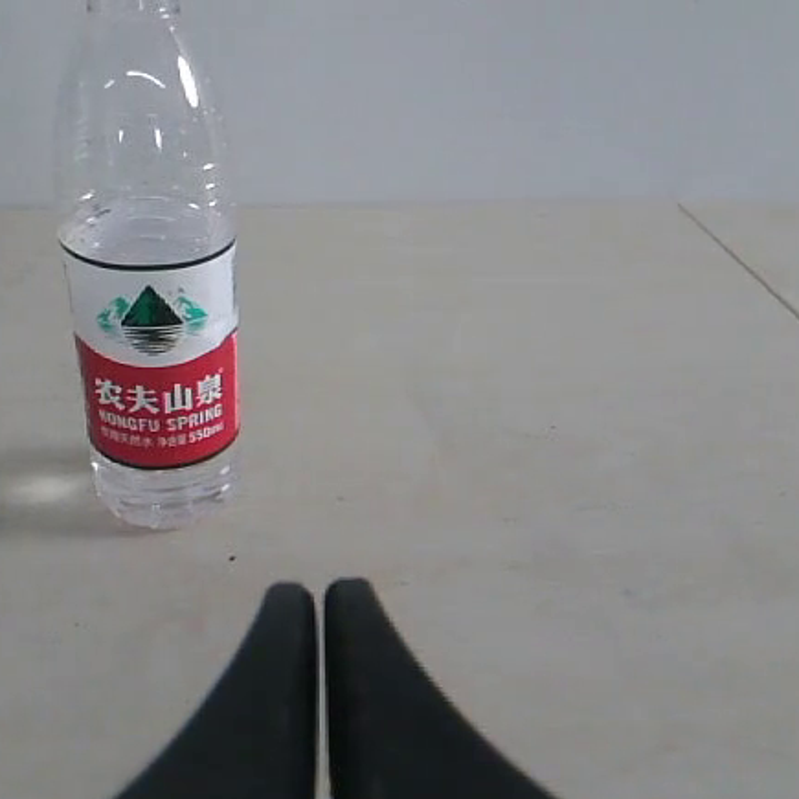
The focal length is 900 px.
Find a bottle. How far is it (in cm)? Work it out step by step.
Pixel: (144, 197)
Edges: (65, 268), (233, 257)
Apparent size = √((233 - 65)² + (268 - 257)²) = 168 px
Actual size ≈ 5.8 cm
Distance from the camera = focal length · actual size / apparent size = 900 · 5.8 / 168 = 31.1 cm
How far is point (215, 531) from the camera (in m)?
0.382
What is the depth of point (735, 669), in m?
0.341
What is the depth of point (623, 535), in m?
0.399
